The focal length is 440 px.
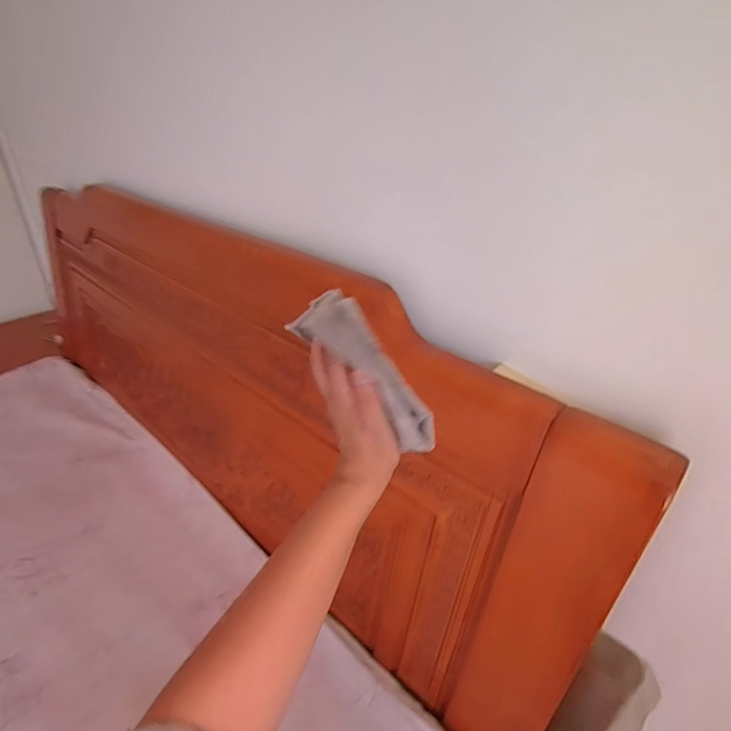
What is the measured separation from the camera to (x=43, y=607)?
32.35 inches

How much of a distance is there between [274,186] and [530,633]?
114.2 cm

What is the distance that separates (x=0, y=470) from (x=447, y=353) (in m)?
1.122

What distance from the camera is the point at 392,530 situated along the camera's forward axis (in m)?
0.652

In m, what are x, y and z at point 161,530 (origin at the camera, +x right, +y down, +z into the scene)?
(-0.449, 0.363, 0.963)

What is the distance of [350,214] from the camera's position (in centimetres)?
120.1

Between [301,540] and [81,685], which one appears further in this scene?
[81,685]

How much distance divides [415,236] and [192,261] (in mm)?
555

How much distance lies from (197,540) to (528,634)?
696 mm

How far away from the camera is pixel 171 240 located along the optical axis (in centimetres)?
109.2

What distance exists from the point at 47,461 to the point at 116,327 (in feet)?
1.200

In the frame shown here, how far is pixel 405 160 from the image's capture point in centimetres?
107.8

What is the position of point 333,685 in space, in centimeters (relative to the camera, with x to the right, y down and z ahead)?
(-5.3, 53.9, 73.7)

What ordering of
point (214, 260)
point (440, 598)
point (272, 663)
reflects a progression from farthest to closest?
1. point (214, 260)
2. point (440, 598)
3. point (272, 663)

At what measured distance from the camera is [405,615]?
0.697 meters

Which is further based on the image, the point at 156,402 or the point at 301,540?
the point at 156,402

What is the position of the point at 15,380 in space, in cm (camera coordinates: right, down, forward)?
(-101.5, 4.4, 127.2)

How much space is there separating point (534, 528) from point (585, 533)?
0.060m

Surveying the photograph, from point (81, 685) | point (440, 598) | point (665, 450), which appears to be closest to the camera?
point (665, 450)

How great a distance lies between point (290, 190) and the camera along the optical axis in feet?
3.925

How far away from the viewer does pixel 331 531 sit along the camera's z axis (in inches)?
13.08

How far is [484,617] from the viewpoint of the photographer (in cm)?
58.4

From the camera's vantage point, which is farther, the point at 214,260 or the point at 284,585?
the point at 214,260
